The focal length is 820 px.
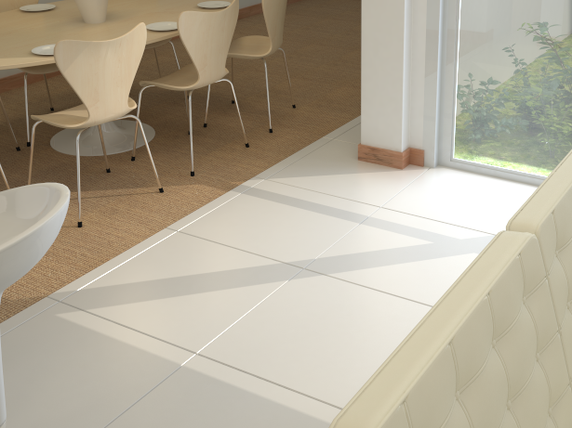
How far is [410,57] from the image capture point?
4308 millimetres

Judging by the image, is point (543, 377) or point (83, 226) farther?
point (83, 226)

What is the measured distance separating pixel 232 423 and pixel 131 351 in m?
0.56

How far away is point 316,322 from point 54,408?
3.16ft

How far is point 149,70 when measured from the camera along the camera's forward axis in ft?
21.2

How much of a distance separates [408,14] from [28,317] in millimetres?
2326

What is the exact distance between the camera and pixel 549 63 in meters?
3.97

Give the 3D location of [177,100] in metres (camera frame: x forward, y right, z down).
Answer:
(5.75, -0.75, -0.79)

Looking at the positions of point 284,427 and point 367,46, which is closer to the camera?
point 284,427

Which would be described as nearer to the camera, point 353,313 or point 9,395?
point 9,395

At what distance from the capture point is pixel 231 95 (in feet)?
19.1

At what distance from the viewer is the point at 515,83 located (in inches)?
162

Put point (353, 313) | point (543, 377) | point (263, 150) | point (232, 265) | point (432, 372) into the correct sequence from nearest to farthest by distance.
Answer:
point (432, 372) → point (543, 377) → point (353, 313) → point (232, 265) → point (263, 150)

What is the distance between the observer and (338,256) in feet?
12.0

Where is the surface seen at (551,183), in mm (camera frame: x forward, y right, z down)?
(2044, 670, -75)

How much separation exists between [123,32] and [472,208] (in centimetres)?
210

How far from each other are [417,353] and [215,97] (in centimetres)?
456

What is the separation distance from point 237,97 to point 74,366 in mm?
3104

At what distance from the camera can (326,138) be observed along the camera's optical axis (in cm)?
497

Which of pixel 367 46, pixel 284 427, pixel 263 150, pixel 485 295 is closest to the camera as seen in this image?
pixel 485 295

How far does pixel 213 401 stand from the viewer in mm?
2807

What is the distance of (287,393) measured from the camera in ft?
9.27

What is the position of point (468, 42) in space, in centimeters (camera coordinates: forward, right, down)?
(416, 95, -89)
